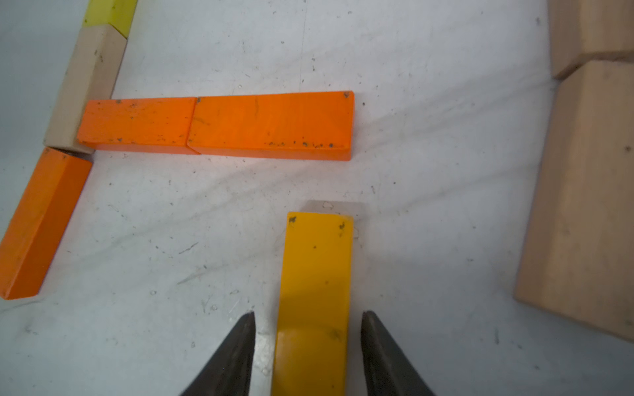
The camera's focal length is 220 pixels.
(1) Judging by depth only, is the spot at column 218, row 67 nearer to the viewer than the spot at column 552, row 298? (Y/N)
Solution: N
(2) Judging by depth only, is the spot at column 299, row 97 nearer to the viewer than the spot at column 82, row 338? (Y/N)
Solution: Y
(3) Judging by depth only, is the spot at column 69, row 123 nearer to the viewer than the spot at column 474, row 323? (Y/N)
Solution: N
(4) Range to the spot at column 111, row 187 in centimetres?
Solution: 14.5 centimetres
